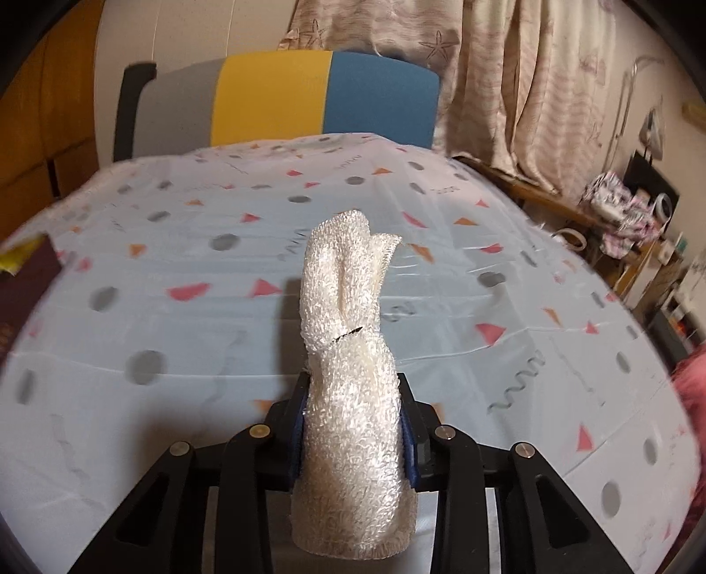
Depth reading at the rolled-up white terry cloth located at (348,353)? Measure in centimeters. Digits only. 10.3
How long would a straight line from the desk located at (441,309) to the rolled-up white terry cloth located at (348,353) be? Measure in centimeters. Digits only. 14.1
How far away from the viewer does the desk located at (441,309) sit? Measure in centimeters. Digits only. 22.0
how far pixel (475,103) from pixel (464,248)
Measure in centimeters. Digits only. 88.0
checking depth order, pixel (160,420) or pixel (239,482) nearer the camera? pixel (239,482)
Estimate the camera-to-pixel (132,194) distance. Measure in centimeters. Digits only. 35.6
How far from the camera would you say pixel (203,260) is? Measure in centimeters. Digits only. 22.7
